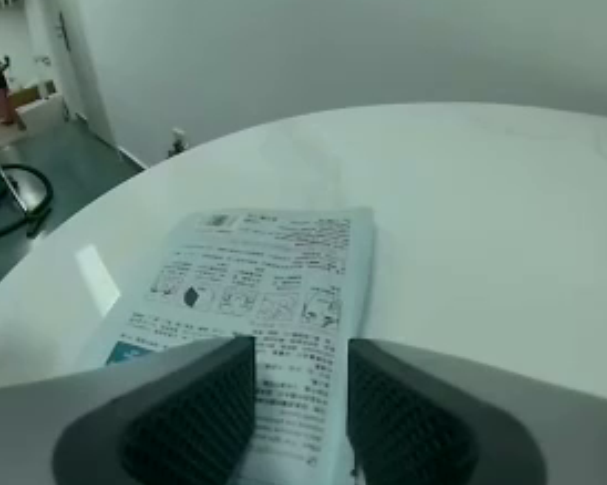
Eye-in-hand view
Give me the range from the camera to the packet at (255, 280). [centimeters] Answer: around 16 cm
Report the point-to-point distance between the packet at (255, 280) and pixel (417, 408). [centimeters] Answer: around 10 cm
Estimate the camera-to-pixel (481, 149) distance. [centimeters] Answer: around 25 cm
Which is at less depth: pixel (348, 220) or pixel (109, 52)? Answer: pixel (348, 220)
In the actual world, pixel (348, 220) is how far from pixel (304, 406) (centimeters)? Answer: around 11 cm
